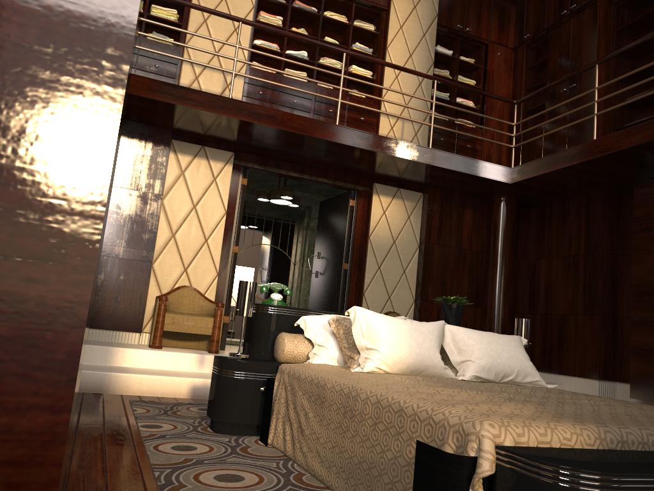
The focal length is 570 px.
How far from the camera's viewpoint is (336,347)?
2.84 meters

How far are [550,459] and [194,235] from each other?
14.4ft

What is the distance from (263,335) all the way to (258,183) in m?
4.24

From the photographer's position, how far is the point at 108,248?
482cm

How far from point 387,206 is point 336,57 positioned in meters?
1.83

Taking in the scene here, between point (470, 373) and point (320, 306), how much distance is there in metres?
3.68

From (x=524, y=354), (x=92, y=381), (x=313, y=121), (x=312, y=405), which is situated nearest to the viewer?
(x=312, y=405)

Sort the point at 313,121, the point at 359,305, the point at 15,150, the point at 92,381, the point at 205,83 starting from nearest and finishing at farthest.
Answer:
the point at 15,150 < the point at 92,381 < the point at 313,121 < the point at 205,83 < the point at 359,305

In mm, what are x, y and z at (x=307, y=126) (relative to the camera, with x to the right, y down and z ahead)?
(-169, -1034, 4917)

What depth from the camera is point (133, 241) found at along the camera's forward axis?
4.90 metres

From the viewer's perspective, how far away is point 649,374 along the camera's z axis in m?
4.48

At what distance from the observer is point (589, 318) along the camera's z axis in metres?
5.51

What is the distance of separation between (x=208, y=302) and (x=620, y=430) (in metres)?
3.96

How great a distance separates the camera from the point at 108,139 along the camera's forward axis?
63cm

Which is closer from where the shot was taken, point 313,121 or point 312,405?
point 312,405

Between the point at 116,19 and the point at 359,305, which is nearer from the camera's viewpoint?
the point at 116,19

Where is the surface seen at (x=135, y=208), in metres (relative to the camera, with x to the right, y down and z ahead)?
(-1.67, -0.33, 4.93)

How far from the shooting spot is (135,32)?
693 millimetres

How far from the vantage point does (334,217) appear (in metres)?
6.28

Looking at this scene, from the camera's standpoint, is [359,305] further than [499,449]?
Yes

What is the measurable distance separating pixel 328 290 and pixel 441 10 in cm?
349

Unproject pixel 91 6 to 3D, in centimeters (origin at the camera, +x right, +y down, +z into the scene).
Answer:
(-26, -27, 64)

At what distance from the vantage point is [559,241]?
6.02m
